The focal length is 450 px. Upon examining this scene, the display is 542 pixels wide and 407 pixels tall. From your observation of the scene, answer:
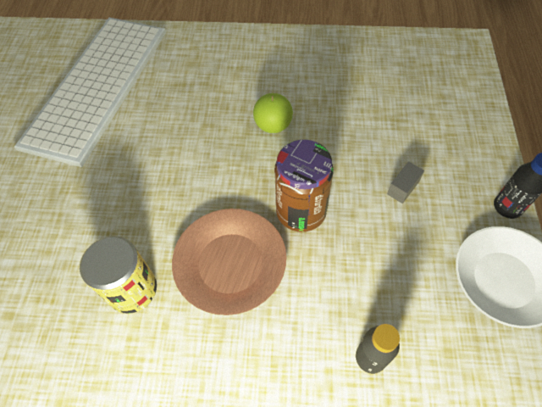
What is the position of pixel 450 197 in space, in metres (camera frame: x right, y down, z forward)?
(0.297, -0.010, 0.744)

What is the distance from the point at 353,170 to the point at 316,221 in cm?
13.8

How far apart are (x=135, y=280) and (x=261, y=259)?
189 millimetres

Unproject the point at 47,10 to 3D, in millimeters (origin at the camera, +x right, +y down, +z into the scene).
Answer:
(-1035, -894, 2130)

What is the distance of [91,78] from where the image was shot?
879mm

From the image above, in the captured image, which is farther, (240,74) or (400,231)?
(240,74)

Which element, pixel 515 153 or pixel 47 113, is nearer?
pixel 515 153

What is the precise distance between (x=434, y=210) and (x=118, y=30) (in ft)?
2.369

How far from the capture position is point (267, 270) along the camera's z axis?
68.0cm

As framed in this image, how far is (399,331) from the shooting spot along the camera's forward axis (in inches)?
25.08

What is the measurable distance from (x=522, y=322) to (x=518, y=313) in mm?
21

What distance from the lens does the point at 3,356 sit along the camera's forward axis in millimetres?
637

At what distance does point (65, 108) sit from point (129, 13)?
1.463 m

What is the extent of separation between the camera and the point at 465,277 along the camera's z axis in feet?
2.155

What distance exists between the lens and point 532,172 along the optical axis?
2.090 feet

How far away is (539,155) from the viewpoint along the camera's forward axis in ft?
2.066

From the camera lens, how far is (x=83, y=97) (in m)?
0.856

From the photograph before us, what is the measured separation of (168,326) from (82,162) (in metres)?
0.335

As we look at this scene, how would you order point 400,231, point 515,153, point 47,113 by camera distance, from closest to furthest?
point 400,231, point 515,153, point 47,113

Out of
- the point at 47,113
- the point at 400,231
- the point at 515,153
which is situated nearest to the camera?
the point at 400,231

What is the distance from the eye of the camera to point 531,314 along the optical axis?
2.069 feet

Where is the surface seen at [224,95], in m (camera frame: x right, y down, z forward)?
(-0.088, -0.206, 0.870)
